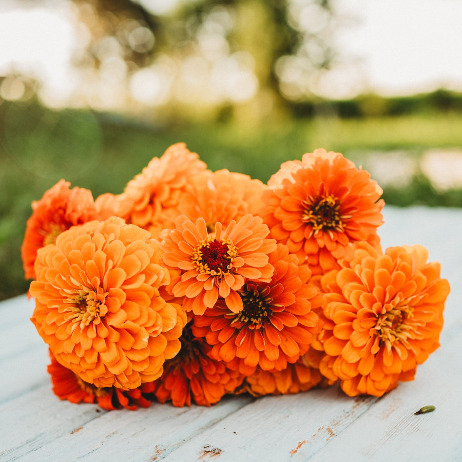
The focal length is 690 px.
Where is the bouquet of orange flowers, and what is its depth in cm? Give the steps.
Position in the image: (228, 285)
Opposite edges: (30, 285), (448, 288)
Span in pixels = √((448 − 30)² + (288 − 285)²) = 418 px
Real span ≈ 24.7 cm
Depth = focal length × real span / span in pixels = 690 × 24.7 / 418 = 40.8 cm
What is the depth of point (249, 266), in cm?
38.3
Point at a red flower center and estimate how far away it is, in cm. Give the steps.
Position in the image: (214, 256)
Opposite edges: (191, 258), (237, 254)
Span in pixels = √((237 − 191)² + (258 − 254)²) = 46 px
Real span ≈ 2.6 cm
Depth = focal length × real span / span in pixels = 690 × 2.6 / 46 = 39.0 cm
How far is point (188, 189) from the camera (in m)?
0.461
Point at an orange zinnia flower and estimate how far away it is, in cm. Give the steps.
Position in the image: (106, 304)
Opposite edges: (76, 226), (138, 385)
Span in pixels = √((138 − 76)² + (385 − 226)²) = 171 px
Real span ≈ 9.7 cm
Depth = focal length × real span / span in pixels = 690 × 9.7 / 171 = 39.1 cm
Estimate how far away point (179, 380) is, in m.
0.424
